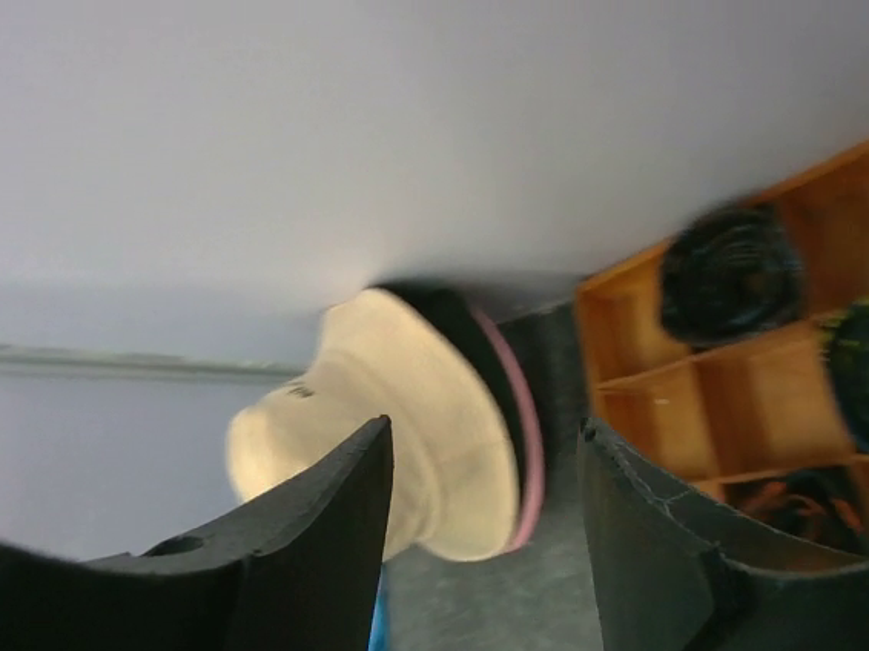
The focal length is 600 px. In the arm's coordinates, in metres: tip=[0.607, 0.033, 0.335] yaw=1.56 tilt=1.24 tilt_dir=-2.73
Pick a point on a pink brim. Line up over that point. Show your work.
Pink brim: at (533, 452)
Where the gripper would land: (855, 449)
Offset right in the image ~ -0.217 m
Offset up in the image ~ 0.001 m
Image right, in the arm's axes = (cos(yaw), sin(yaw)) = (cos(1.56), sin(1.56)) = (0.011, 1.000)
Image up, in the arm's axes = (-sin(yaw), cos(yaw)) = (-1.000, 0.011)
Move = offset right * image right + offset up * image up = -0.217 * (0.011, 1.000) + 0.001 * (-1.000, 0.011) = (-0.003, -0.217) m
Goal = tip + move = (0.607, 0.033) + (-0.003, -0.217) = (0.604, -0.184) m
Distance to move = sqrt((-0.003)**2 + (-0.217)**2) = 0.217 m
Already lined up (within 0.02 m)? 0.217 >= 0.02, so no
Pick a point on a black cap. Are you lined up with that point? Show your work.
Black cap: at (461, 330)
Where the gripper would land: (855, 449)
Offset right in the image ~ -0.241 m
Offset up in the image ~ 0.092 m
Image right, in the arm's axes = (cos(yaw), sin(yaw)) = (cos(1.56), sin(1.56)) = (0.011, 1.000)
Image up, in the arm's axes = (-sin(yaw), cos(yaw)) = (-1.000, 0.011)
Move = offset right * image right + offset up * image up = -0.241 * (0.011, 1.000) + 0.092 * (-1.000, 0.011) = (-0.095, -0.240) m
Goal = tip + move = (0.607, 0.033) + (-0.095, -0.240) = (0.512, -0.207) m
Distance to move = sqrt((-0.095)**2 + (-0.240)**2) = 0.258 m
Lined up (within 0.02 m)? 0.258 >= 0.02, so no
